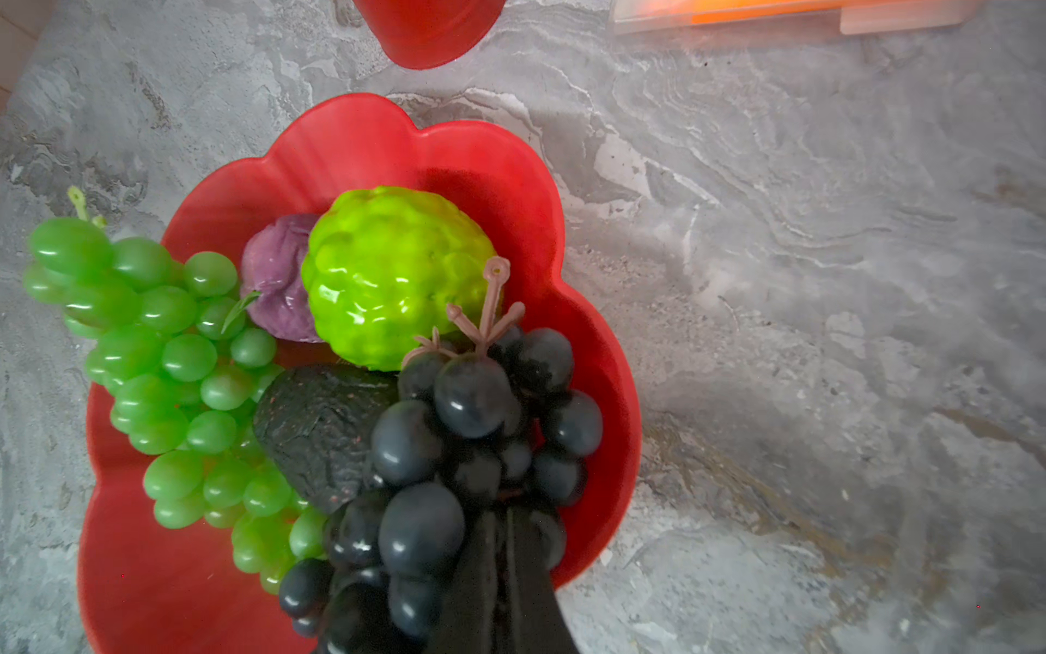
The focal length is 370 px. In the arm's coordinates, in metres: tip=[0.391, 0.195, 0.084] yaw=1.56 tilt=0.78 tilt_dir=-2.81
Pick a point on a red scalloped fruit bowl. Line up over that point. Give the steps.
Red scalloped fruit bowl: at (169, 598)
Going straight down, the gripper lands at: (493, 529)
Gap right in the image ≈ -0.163 m
Gap up in the image ≈ -0.045 m
Image right, in the arm's axes = (cos(yaw), sin(yaw)) = (cos(1.56), sin(1.56)) = (0.011, 1.000)
Image up, in the arm's axes = (-sin(yaw), cos(yaw)) = (-1.000, 0.011)
Move = gap right × image right + gap up × image up = -0.163 × (0.011, 1.000) + (-0.045) × (-1.000, 0.011) = (0.043, -0.163) m
Goal = tip + move = (0.391, 0.195) + (0.043, -0.163) = (0.434, 0.032) m
Length of the move = √(0.043² + (-0.163)²) = 0.169 m
Lined up before moving (within 0.02 m)? 0.169 ≥ 0.02, so no
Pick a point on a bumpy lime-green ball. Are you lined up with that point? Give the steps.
Bumpy lime-green ball: at (397, 257)
Going straight down, the gripper lands at: (493, 529)
Gap right in the image ≈ -0.030 m
Gap up in the image ≈ 0.074 m
Image right, in the arm's axes = (cos(yaw), sin(yaw)) = (cos(1.56), sin(1.56)) = (0.011, 1.000)
Image up, in the arm's axes = (-sin(yaw), cos(yaw)) = (-1.000, 0.011)
Move = gap right × image right + gap up × image up = -0.030 × (0.011, 1.000) + 0.074 × (-1.000, 0.011) = (-0.074, -0.029) m
Goal = tip + move = (0.391, 0.195) + (-0.074, -0.029) = (0.317, 0.166) m
Length of the move = √((-0.074)² + (-0.029)²) = 0.079 m
Lined up (within 0.02 m)? 0.079 ≥ 0.02, so no
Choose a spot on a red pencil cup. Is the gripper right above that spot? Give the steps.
Red pencil cup: at (426, 32)
Going straight down, the gripper lands at: (493, 529)
Gap right in the image ≈ -0.052 m
Gap up in the image ≈ 0.224 m
Image right, in the arm's axes = (cos(yaw), sin(yaw)) = (cos(1.56), sin(1.56)) = (0.011, 1.000)
Image up, in the arm's axes = (-sin(yaw), cos(yaw)) = (-1.000, 0.011)
Move = gap right × image right + gap up × image up = -0.052 × (0.011, 1.000) + 0.224 × (-1.000, 0.011) = (-0.225, -0.050) m
Goal = tip + move = (0.391, 0.195) + (-0.225, -0.050) = (0.166, 0.145) m
Length of the move = √((-0.225)² + (-0.050)²) = 0.230 m
Lined up (within 0.02 m)? 0.230 ≥ 0.02, so no
